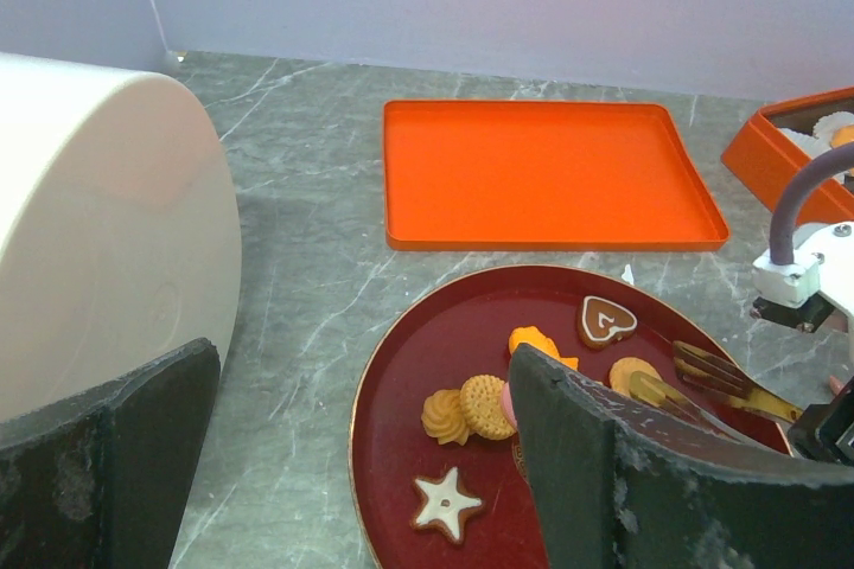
Is the dark red plate at <441, 346> on the gripper's right or left side?
Right.
Is the white cylinder at <61, 228> on the gripper's right or left side?
Left.
Is the star at <448, 506> on the gripper's right or left side?
Right.
Along the gripper's pointing direction, would the dark red plate at <441, 346> lie beyond a 10 cm advance? (yes/no)
Yes.
